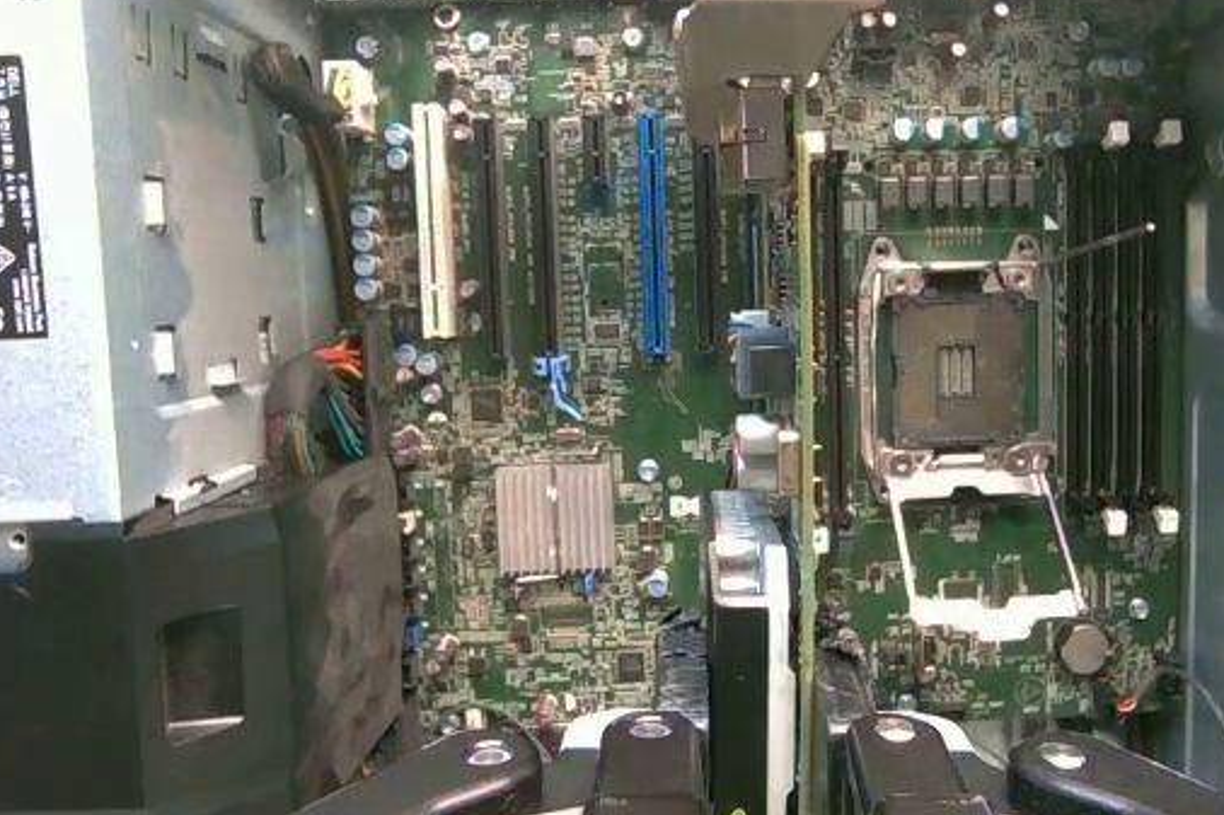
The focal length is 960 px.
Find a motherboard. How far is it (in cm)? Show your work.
Position in the image: (596, 310)
Endpoints: (395, 402), (1172, 314)
Apparent size = sqrt((1172 - 395)^2 + (402 - 314)^2) = 782 px
Real size ≈ 30.5 cm
Depth = focal length * real size / apparent size = 960 * 30.5 / 782 = 37.4 cm
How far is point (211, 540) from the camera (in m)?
0.24
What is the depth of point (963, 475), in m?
0.37
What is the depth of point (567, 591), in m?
0.38
